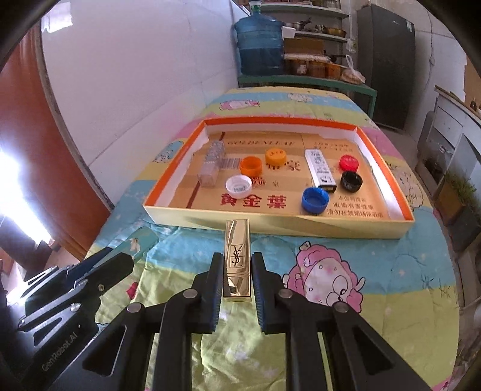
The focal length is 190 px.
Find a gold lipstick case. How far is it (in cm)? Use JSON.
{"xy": [236, 250], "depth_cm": 12.2}
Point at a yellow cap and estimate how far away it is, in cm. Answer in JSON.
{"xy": [276, 156], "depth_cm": 24.1}
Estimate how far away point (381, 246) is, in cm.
15.2
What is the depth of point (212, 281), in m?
0.09
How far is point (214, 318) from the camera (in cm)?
7.0
